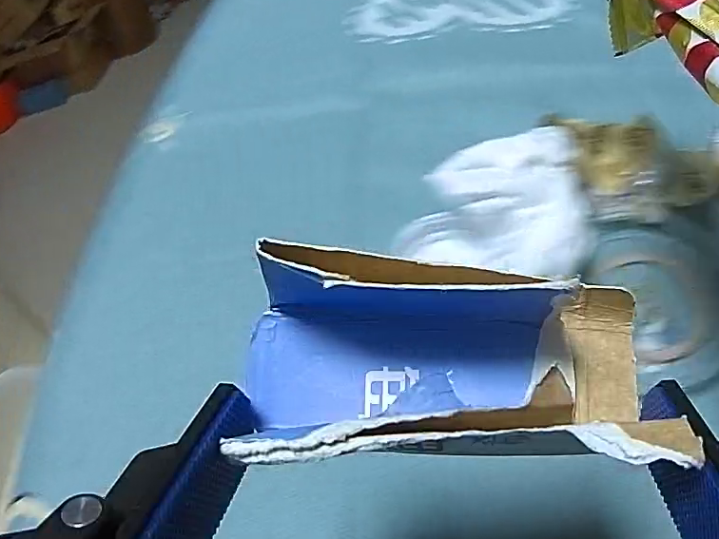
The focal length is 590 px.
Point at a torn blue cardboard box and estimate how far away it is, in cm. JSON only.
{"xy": [371, 350], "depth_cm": 12.0}
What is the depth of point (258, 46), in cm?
40.3
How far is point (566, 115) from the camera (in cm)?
32.3
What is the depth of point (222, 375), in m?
0.230
